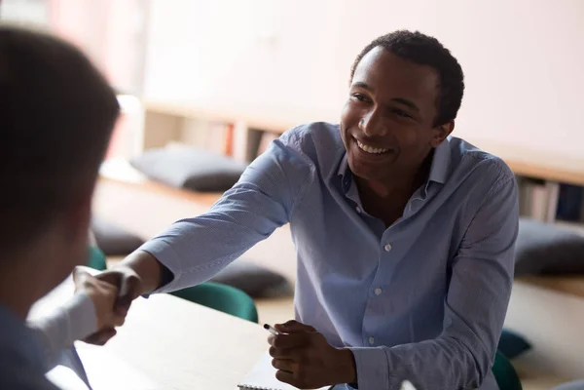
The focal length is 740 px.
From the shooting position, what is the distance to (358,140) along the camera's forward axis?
1596 mm

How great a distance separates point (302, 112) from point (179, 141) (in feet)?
3.44

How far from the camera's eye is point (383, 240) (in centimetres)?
161

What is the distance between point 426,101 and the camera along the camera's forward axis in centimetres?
158

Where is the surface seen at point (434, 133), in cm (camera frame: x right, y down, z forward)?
(32, -14, 165)

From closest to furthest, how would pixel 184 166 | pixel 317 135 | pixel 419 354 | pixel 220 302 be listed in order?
pixel 419 354 → pixel 317 135 → pixel 220 302 → pixel 184 166

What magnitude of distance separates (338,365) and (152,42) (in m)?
4.03

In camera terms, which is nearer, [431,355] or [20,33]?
[20,33]

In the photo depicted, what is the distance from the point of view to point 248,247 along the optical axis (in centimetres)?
160

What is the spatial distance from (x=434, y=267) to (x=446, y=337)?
0.19 meters

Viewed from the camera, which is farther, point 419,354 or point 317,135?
point 317,135

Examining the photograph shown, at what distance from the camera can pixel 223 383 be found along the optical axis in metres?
1.44

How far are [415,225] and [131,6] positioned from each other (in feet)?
12.8

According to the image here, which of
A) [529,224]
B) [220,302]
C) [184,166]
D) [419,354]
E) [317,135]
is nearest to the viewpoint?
[419,354]

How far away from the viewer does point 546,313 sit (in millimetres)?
2676

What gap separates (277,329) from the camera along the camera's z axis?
1.28m

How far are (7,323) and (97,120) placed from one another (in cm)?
17

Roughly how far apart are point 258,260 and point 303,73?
123cm

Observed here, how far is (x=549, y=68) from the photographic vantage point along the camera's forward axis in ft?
10.9

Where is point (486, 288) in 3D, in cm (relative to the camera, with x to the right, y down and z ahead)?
(39, 19, 149)

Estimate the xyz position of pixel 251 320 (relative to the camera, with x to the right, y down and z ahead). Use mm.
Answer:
(-112, 347, 2041)

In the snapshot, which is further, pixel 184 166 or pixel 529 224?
pixel 184 166

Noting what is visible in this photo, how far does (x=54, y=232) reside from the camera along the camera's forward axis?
0.60 m
